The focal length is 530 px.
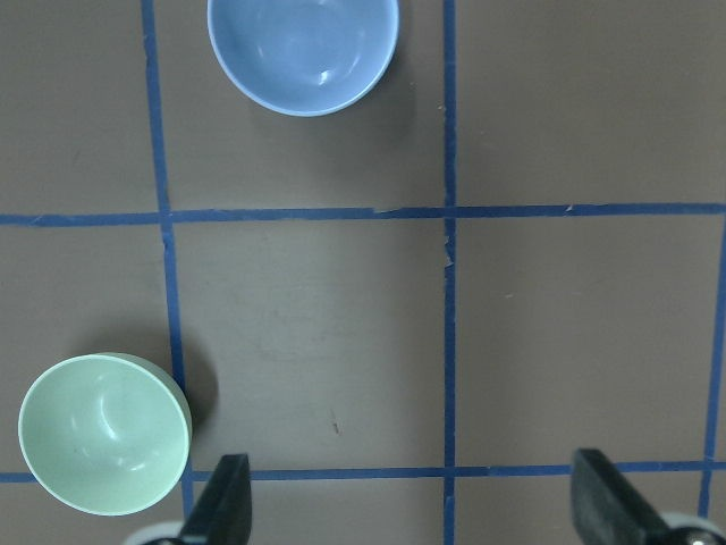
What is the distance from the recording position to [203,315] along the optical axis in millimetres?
462

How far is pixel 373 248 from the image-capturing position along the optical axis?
17.86 inches

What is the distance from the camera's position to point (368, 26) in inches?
16.13

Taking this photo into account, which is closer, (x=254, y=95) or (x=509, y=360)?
(x=254, y=95)

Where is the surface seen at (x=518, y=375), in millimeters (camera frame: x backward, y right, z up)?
(-474, 138, -91)

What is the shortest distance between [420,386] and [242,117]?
0.28m

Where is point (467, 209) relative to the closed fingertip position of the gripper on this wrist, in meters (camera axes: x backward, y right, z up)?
(-0.289, 0.075, 0.113)

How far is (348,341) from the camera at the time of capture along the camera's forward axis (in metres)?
0.47

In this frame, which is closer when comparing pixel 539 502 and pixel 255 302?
pixel 255 302

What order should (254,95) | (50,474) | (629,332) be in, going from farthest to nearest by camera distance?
(629,332), (50,474), (254,95)

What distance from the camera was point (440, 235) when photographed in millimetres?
453

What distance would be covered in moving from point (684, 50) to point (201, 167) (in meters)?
0.41

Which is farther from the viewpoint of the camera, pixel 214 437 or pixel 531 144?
pixel 214 437

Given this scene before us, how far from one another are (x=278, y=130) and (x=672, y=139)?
330mm

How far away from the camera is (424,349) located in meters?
0.47

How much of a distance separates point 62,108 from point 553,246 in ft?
1.40

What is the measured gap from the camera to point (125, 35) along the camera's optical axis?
42.4cm

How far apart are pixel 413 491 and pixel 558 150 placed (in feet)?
1.09

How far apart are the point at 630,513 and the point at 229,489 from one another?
90 mm

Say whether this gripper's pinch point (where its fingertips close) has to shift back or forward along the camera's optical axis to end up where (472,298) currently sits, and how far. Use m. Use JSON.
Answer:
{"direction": "forward", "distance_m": 0.302}

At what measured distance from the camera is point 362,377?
47.3 centimetres

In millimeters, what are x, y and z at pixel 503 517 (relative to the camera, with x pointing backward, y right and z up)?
(-497, 130, -229)

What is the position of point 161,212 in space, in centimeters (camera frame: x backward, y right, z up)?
(-44.7, -17.3, 5.2)

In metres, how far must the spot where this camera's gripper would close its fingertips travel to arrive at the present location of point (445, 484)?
0.36

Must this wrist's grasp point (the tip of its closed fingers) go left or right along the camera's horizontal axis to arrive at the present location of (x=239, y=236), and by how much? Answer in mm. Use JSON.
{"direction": "left", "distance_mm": 120}

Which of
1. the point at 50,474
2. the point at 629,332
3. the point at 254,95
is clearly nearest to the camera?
the point at 254,95

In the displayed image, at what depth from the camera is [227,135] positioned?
437mm
